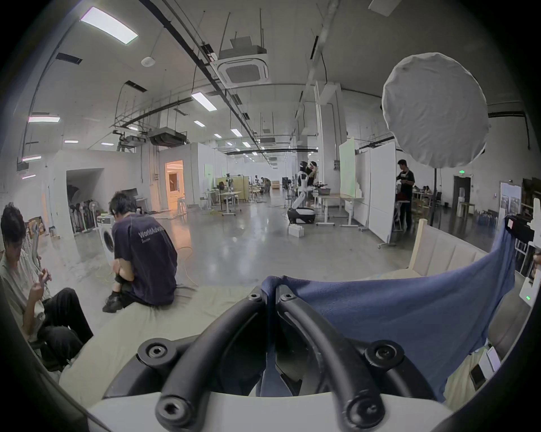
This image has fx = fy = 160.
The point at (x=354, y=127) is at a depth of 525cm.
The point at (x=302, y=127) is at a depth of 641cm.
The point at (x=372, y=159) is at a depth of 278cm.
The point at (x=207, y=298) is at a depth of 81cm.
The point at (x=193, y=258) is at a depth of 235cm.
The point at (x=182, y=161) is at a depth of 600cm.
